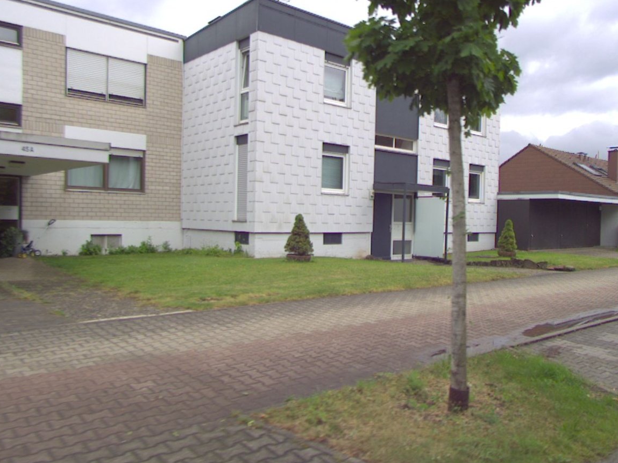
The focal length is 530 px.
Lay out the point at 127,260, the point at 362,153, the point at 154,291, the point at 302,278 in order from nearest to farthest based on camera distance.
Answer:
the point at 154,291
the point at 302,278
the point at 127,260
the point at 362,153

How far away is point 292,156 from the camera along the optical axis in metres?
15.9

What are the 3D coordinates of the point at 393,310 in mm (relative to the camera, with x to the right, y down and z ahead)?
(1256, 1119, 7816)

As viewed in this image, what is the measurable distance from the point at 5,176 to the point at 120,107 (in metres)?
3.95

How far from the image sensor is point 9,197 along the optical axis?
1676cm

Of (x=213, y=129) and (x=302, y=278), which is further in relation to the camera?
(x=213, y=129)

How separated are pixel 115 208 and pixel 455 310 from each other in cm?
1259

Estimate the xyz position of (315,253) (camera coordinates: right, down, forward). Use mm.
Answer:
(223, 663, 16645)

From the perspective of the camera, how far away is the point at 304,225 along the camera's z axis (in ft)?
44.4

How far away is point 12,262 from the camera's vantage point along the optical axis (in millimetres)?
13069

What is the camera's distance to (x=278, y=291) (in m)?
9.09

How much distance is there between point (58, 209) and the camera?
1617 centimetres

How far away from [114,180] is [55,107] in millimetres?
2754

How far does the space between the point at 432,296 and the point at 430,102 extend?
574 centimetres

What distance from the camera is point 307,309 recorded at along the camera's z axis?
25.4 ft

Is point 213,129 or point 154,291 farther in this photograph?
point 213,129

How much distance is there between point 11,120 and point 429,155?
1406cm

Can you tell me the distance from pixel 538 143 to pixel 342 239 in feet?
78.7

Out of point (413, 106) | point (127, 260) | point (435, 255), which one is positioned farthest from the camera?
point (435, 255)

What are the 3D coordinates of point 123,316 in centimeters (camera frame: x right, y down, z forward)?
(-238, 105, 696)

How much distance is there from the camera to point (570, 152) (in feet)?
123

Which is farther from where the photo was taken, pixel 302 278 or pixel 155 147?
pixel 155 147

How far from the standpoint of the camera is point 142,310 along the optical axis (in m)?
7.51
